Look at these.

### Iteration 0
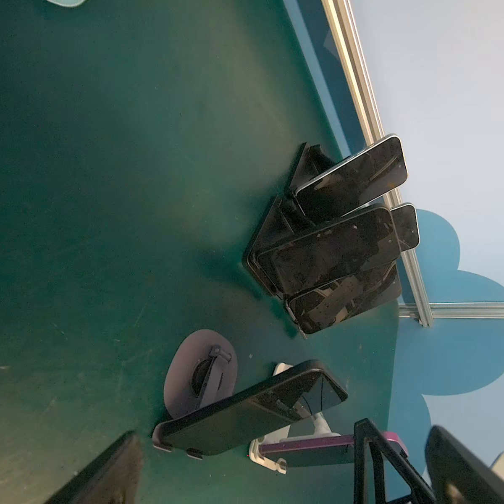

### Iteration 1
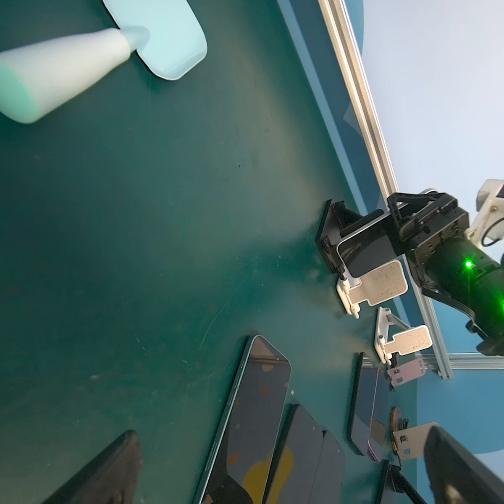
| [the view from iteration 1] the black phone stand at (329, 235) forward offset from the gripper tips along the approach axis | 0.338 m. |
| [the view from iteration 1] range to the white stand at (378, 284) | 0.446 m. |
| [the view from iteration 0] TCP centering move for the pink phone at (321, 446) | 0.040 m to the right / 0.179 m down. |
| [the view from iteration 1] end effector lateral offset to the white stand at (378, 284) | 0.154 m to the right. |
